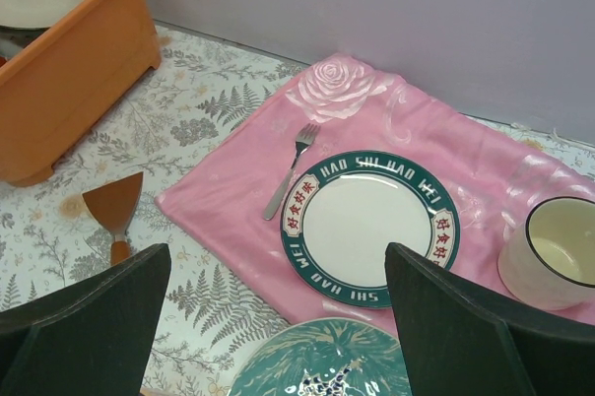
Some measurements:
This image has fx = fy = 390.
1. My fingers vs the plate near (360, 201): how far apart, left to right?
Lining my fingers up with the plate near (360, 201) takes a sideways move of 9.7 cm right.
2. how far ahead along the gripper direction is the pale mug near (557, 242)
The fingertips would come level with the pale mug near (557, 242) after a forward move of 14.6 cm.
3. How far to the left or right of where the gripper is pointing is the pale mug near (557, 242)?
Seen from the wrist camera, the pale mug near (557, 242) is offset from the fingertips by 29.1 cm right.
